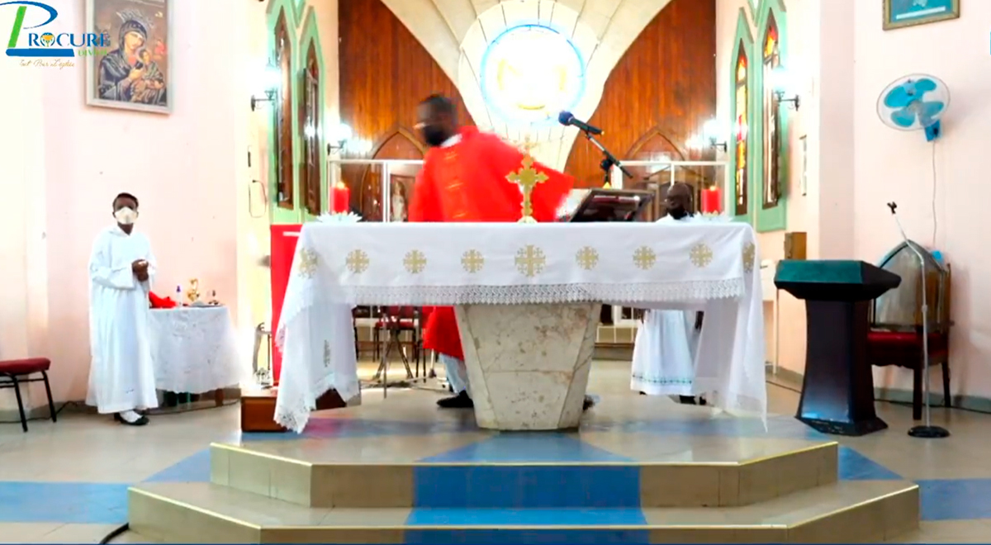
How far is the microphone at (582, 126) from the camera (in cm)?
442.6
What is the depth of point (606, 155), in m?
4.773
